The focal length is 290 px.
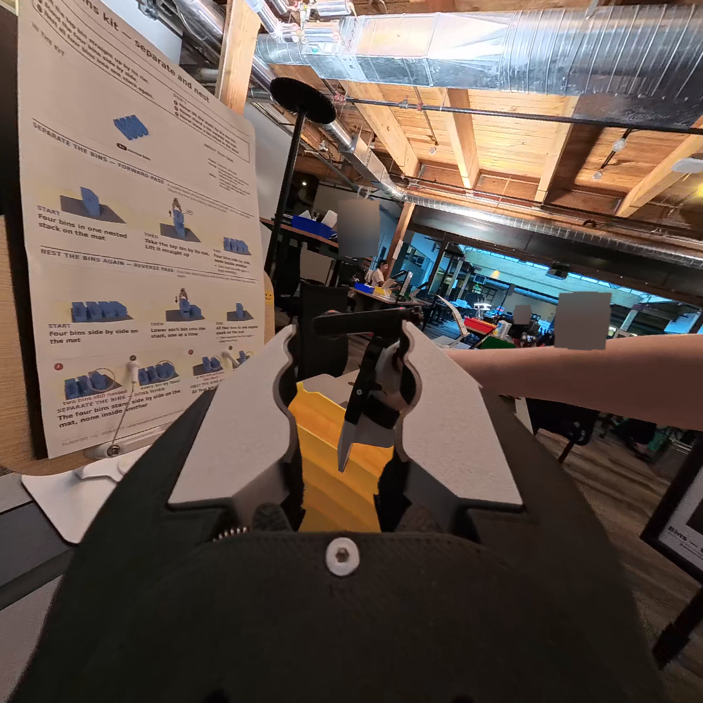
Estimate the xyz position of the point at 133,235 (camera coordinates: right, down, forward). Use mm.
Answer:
(-237, -125, 320)

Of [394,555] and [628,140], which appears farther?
[628,140]

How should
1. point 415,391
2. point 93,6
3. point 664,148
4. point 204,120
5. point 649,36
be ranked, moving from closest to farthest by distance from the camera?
1. point 415,391
2. point 93,6
3. point 204,120
4. point 649,36
5. point 664,148

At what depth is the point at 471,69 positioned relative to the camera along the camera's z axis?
2091 millimetres

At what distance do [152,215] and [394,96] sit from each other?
16.871 ft

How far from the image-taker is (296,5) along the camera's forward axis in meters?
2.40

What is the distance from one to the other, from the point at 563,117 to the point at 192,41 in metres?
3.73

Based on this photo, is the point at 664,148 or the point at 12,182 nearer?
the point at 12,182

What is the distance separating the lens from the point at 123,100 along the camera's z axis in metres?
0.31

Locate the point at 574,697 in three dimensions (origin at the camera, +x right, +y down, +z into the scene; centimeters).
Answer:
(2.8, 4.3, 3.7)

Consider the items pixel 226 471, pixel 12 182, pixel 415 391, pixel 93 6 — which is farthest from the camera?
pixel 93 6

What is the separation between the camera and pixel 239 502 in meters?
0.06

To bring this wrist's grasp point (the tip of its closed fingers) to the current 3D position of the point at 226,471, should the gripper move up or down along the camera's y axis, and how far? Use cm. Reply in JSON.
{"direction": "down", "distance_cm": 4.2}

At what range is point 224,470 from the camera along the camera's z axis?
0.07m

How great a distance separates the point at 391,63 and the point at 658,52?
1.65 metres

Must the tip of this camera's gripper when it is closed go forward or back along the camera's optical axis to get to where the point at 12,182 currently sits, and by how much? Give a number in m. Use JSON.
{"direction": "forward", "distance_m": 0.087}

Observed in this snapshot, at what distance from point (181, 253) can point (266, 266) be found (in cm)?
182.1

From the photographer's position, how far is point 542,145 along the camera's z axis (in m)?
4.23

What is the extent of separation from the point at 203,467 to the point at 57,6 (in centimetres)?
43.0

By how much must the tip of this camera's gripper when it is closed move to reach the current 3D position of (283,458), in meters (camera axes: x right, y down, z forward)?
(-0.016, 0.040, -0.082)

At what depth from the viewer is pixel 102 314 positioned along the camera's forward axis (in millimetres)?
299

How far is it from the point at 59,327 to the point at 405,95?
524.3cm

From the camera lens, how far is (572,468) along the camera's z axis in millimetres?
2707

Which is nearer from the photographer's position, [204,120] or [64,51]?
[64,51]

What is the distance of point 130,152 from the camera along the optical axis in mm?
314

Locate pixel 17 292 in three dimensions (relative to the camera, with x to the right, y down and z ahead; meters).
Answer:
(-0.279, -0.049, 0.246)

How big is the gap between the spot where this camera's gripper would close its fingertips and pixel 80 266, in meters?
0.29
